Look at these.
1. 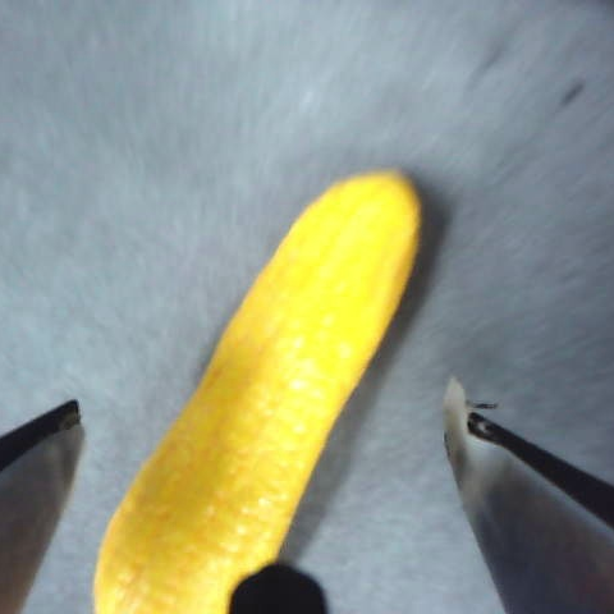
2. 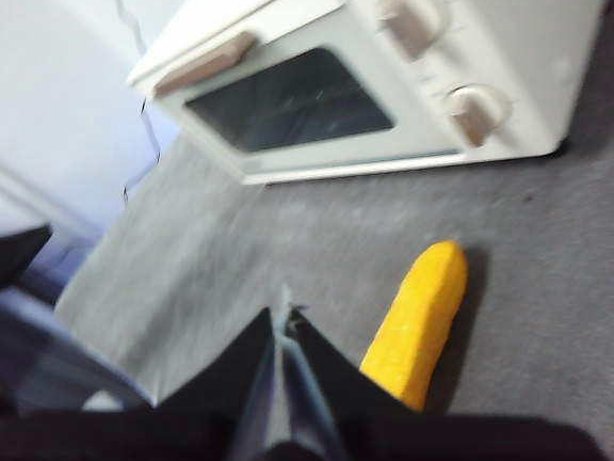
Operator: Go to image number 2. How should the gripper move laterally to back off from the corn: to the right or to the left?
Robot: Left
